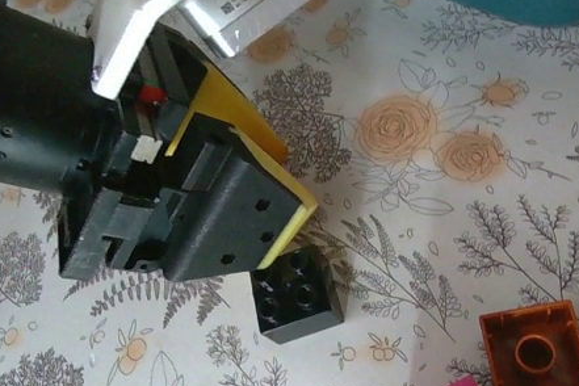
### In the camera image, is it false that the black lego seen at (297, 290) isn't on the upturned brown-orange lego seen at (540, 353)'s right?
no

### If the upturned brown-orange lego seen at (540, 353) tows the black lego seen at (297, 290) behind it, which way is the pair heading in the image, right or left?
right

